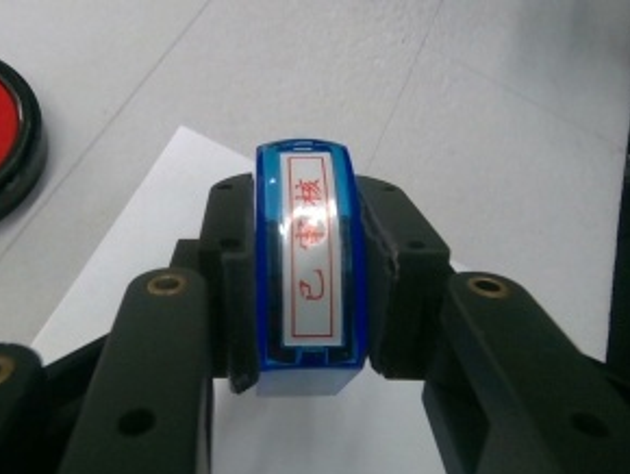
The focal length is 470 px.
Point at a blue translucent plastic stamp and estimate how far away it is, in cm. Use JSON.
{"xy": [309, 218], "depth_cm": 8.1}
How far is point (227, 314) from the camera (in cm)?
8.3
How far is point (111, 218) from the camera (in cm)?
15.4
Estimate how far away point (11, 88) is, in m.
0.152
